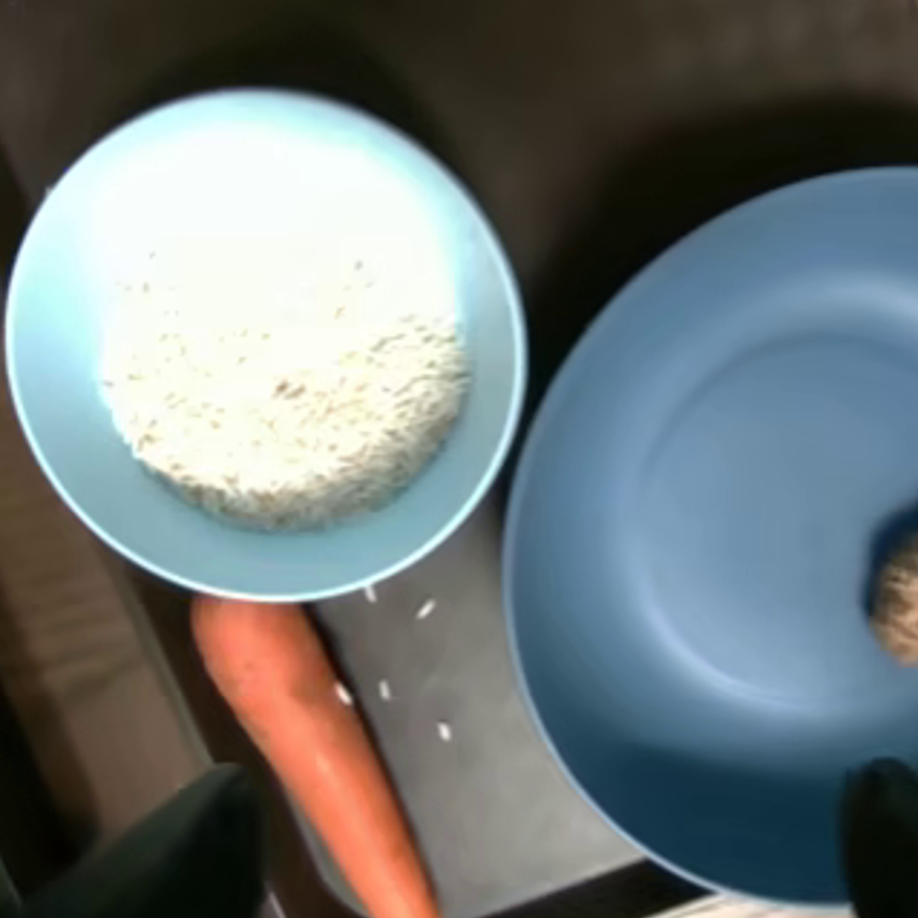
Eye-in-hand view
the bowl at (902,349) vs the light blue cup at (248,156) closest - the light blue cup
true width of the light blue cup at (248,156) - 11.9 cm
